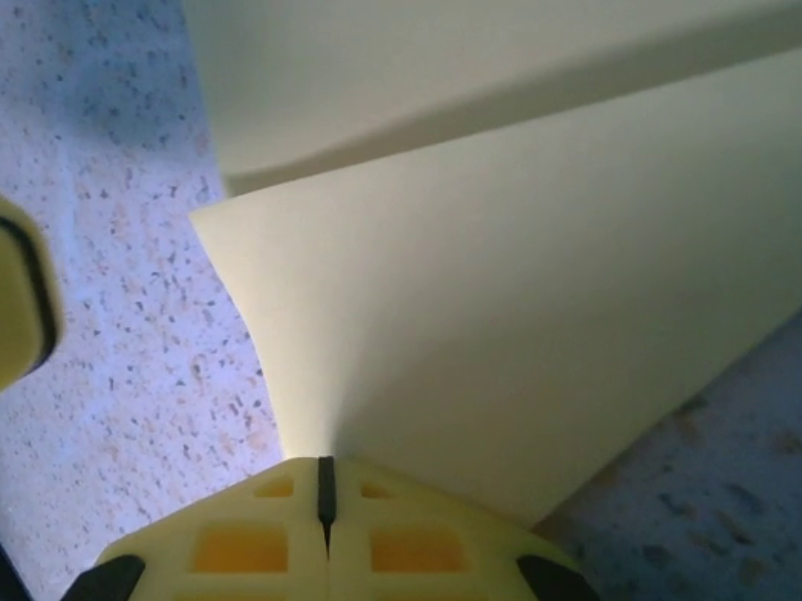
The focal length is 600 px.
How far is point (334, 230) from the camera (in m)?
0.085
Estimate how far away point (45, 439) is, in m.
0.219
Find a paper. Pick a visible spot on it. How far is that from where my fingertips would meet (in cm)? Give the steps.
Where the fingertips would meet: at (329, 493), depth ≈ 9.3 cm
Paper: at (476, 311), depth ≈ 7.1 cm
Ahead = object depth − fingertip depth = 7.1 − 9.3 = -2.2 cm
Right of the fingertips ≈ 1.7 cm
Down from the fingertips ≈ -3.0 cm
Total distance = √(ahead² + right² + down²) = √((-2.2)² + 1.7² + (-3.0)²) = 4.1 cm
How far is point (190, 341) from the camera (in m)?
0.124
